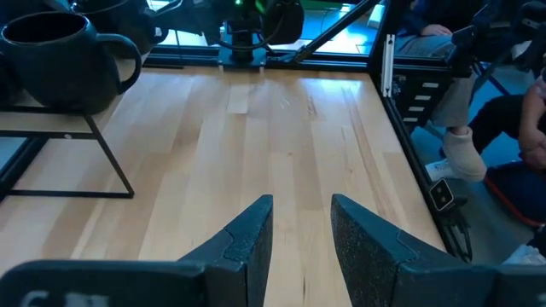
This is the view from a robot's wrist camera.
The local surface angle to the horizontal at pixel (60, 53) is 85 degrees.
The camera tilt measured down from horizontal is 47 degrees.
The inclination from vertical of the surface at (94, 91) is 1 degree.
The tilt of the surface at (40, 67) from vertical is 2 degrees.
